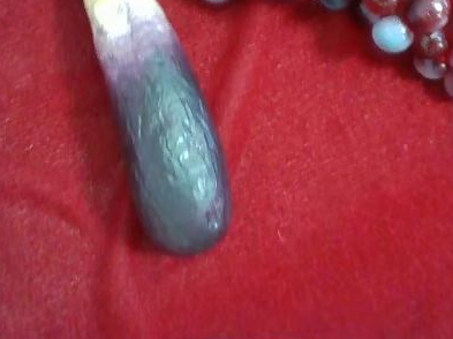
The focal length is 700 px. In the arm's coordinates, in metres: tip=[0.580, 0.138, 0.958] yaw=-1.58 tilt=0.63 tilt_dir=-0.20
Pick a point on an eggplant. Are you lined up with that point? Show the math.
Eggplant: at (172, 148)
Where the gripper would land if lowered vertically: (197, 282)
Error right in the picture ≈ -0.013 m
Error up in the picture ≈ 0.055 m
Picture right, in the arm's axes = (cos(yaw), sin(yaw)) = (cos(-1.58), sin(-1.58)) = (-0.009, -1.000)
Picture up, in the arm's axes = (-sin(yaw), cos(yaw)) = (1.000, -0.009)
Move = error right · picture right + error up · picture up = -0.013 · (-0.009, -1.000) + 0.055 · (1.000, -0.009) = (0.055, 0.013) m
Target = tip + move = (0.580, 0.138) + (0.055, 0.013) = (0.635, 0.151) m
Length of the move = √(0.055² + 0.013²) = 0.057 m
Lined up (within 0.02 m)? 0.057 ≥ 0.02, so no
